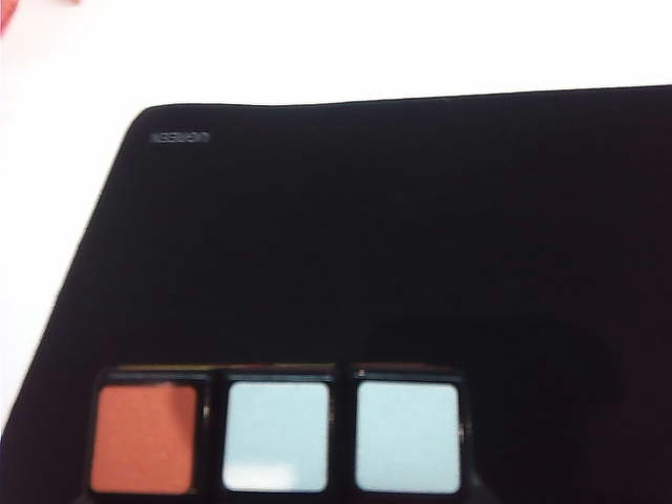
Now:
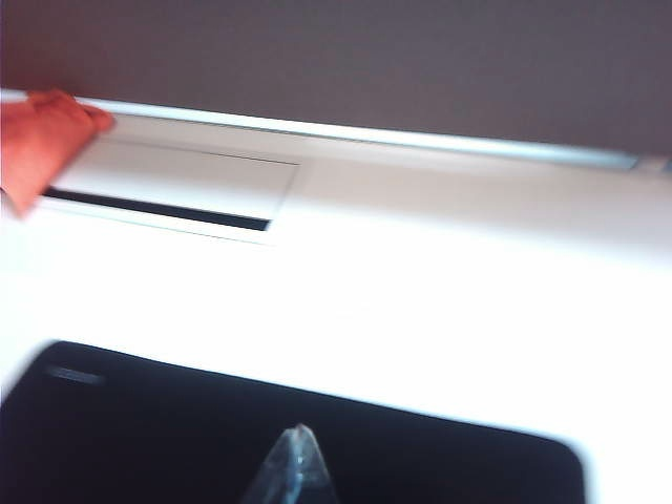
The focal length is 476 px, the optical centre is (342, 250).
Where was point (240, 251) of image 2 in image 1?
out of view
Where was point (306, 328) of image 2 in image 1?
[449, 31]
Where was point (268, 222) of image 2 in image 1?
out of view
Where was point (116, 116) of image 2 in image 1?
out of view
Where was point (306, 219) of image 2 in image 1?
out of view
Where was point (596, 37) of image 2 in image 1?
out of view
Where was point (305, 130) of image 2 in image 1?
out of view
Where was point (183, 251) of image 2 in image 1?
out of view
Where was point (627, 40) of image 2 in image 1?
out of view
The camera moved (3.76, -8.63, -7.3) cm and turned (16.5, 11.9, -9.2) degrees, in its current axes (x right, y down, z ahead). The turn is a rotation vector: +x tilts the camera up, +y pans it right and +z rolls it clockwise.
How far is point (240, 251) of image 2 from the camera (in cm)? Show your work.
Match in image 1: out of view, so can't triangulate
Depth by eye ≈ 39.4 cm
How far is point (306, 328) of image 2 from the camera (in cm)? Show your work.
Match in image 1: (449, 31)
Lens distortion: small
Without the rotation = (449, 31) rotated by (-16.5, -11.9, 9.2) degrees = (363, 195)
Shift in y = 195 - 328 = -133 px
Pixels from centre = 195 - 250 = -55 px
Depth = (focal length * move down - pixels from centre * move ahead) / shift = (476 * (-8.63) - (-55) * (-7.3)) / (-133) = (-4107.88 - 401.5) / (-133) = -4509.38 / (-133) = 33.9 cm
